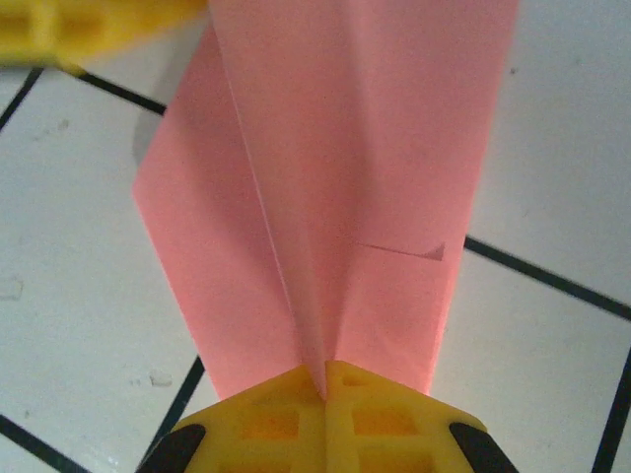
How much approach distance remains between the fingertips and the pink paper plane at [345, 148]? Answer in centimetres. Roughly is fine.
approximately 5 cm
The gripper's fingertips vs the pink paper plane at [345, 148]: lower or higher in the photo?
lower
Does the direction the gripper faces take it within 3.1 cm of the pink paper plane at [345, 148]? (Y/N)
N
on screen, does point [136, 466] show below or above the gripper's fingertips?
below
